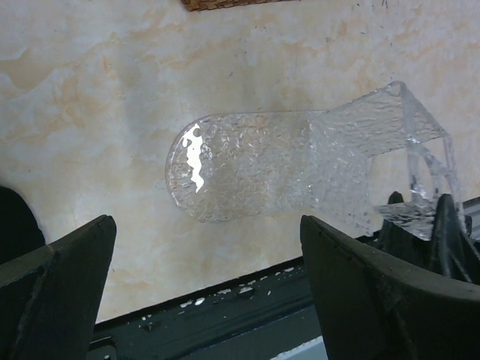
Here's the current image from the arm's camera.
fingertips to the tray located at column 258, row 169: 23.1 centimeters
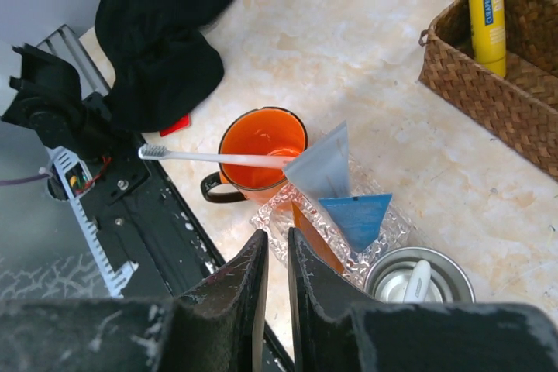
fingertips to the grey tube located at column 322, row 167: 8.7 centimeters
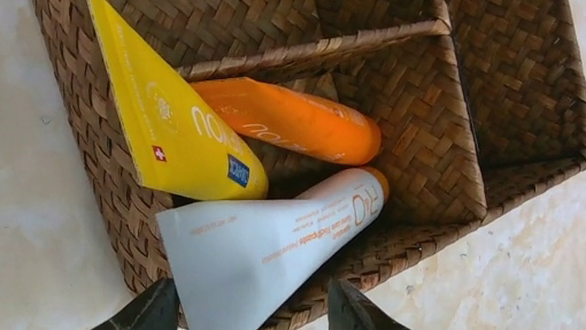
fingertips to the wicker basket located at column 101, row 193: 9.1 centimeters
